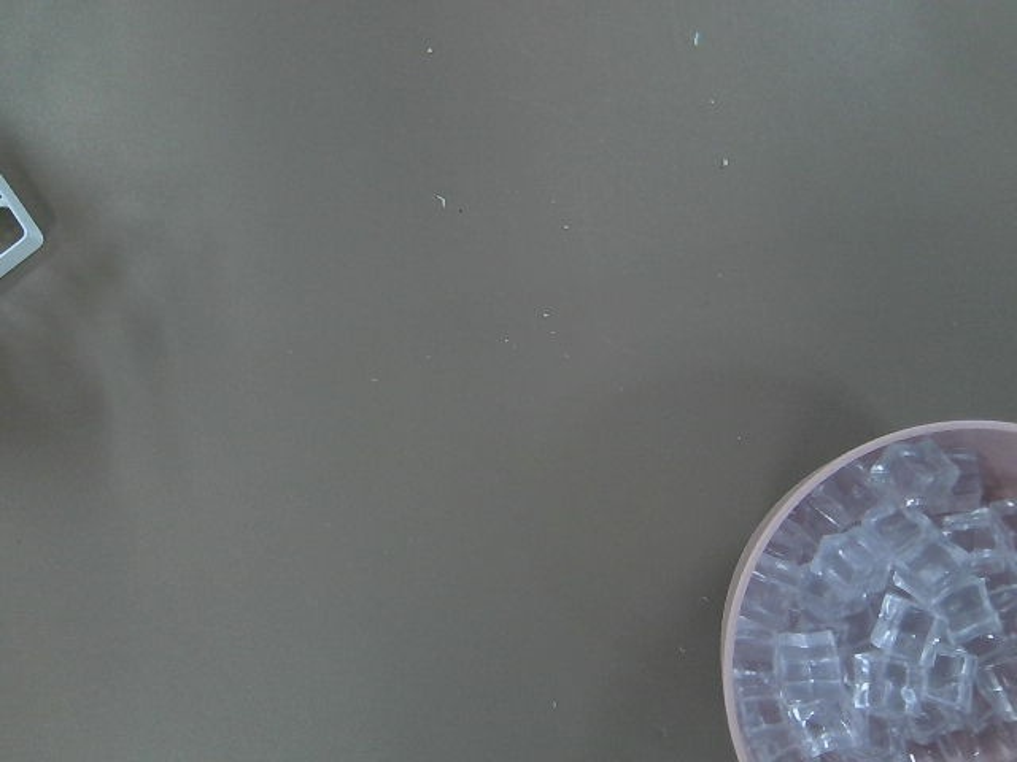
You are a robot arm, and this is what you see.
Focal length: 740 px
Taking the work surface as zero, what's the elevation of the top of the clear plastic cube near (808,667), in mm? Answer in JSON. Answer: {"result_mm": 69}
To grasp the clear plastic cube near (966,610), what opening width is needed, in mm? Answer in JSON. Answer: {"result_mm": 20}
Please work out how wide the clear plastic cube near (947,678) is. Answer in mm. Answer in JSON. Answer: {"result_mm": 23}
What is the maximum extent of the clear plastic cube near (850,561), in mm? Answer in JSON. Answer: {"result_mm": 34}
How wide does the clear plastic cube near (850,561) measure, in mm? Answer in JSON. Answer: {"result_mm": 23}
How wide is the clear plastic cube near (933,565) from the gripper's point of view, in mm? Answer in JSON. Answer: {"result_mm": 29}
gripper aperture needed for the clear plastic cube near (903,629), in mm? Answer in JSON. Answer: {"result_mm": 25}
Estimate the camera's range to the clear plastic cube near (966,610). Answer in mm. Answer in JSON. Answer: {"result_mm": 312}
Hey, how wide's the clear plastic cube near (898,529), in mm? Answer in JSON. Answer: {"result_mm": 22}
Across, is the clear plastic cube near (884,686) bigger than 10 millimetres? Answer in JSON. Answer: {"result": true}
